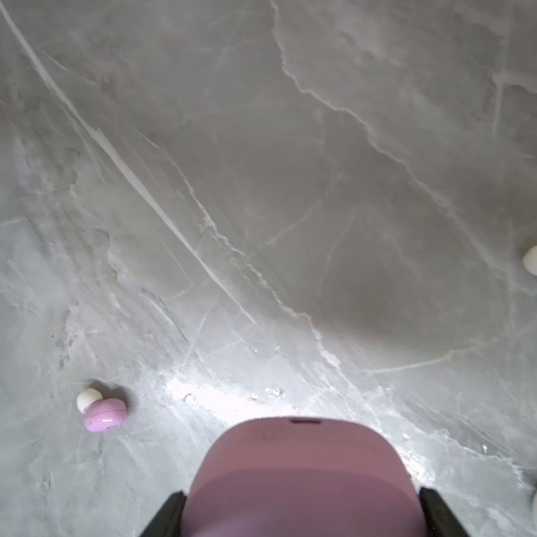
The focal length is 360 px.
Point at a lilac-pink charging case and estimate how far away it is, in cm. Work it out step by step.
Position in the image: (304, 521)
Edge pixels: (185, 504), (423, 517)
Span in pixels = sqrt((423 - 185)^2 + (517 - 504)^2) = 238 px
Physical span ≈ 5.6 cm
Depth = focal length * physical span / span in pixels = 360 * 5.6 / 238 = 8.5 cm
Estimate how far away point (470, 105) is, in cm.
16.0
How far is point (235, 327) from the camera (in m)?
0.18
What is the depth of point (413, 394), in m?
0.18
